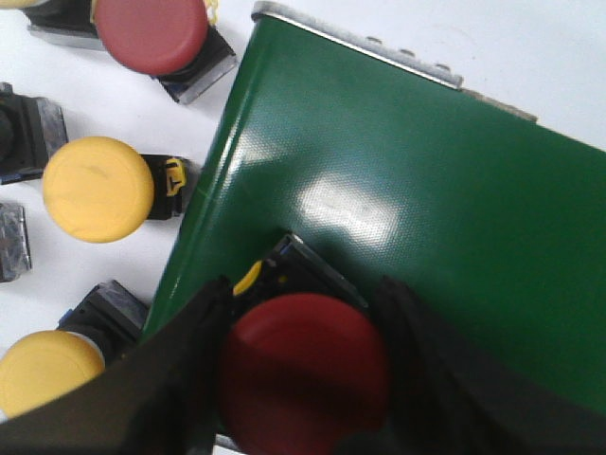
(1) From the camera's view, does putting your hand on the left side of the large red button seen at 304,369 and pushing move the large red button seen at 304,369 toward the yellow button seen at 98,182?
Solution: no
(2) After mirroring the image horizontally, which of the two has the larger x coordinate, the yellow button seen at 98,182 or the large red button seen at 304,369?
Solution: the yellow button
